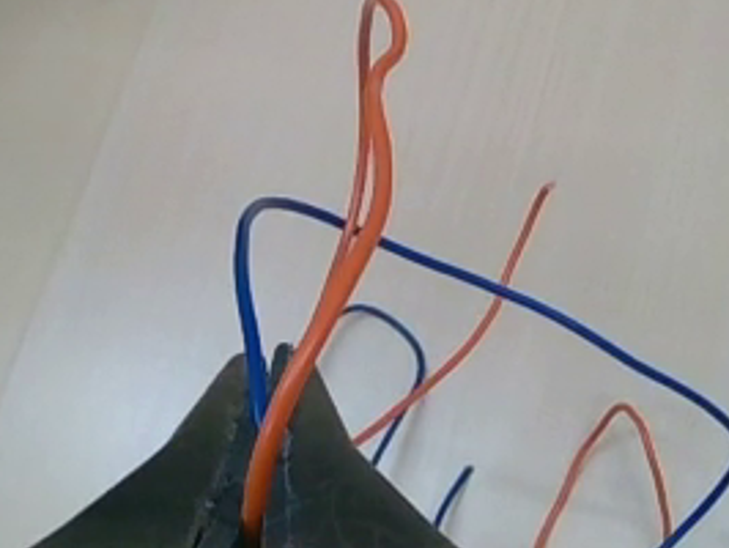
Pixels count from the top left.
Input: Does the camera see the surface at (89, 108) at a greater distance than the surface at (560, 431)? True or false?
Output: true
Input: Does the camera see the surface at (269, 453) at a greater distance than the surface at (174, 363)? True or false?
Output: false
Input: please estimate depth for the surface at (406, 289)
Output: 31.5 cm
Input: Quick one: depth of the surface at (135, 198)?
Output: 34.4 cm
Input: Are the camera and the surface at (535, 138) separated by more than 10 cm? True or false?
Output: true
Input: Let me check the distance from the surface at (560, 431) to the surface at (535, 138).
Output: 8.8 cm
